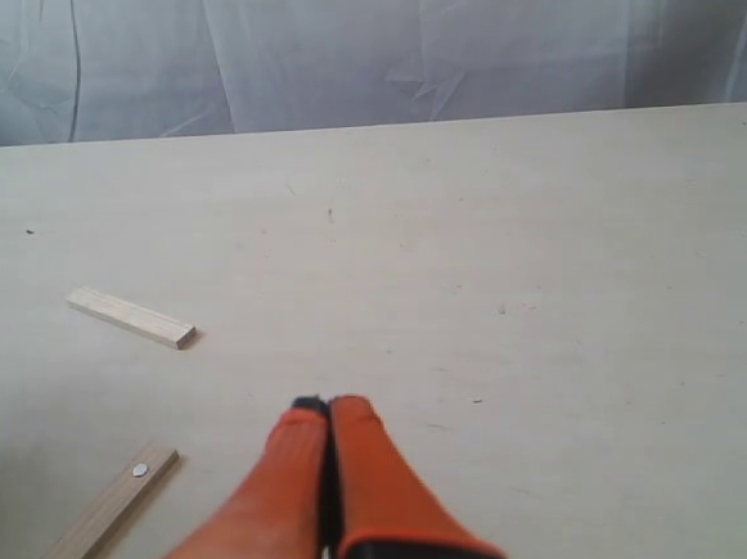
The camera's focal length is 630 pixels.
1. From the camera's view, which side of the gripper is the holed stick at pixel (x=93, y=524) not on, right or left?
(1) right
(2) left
1
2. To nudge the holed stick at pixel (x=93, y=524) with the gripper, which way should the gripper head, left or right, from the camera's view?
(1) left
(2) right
1
